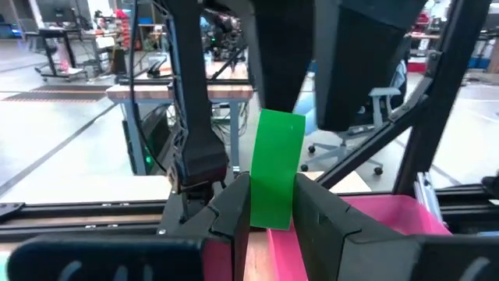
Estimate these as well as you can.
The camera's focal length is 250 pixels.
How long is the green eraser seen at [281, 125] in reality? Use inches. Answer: 1.8 inches
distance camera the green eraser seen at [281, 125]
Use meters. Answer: 0.094 meters
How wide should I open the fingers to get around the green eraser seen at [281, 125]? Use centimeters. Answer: 1.7 centimeters
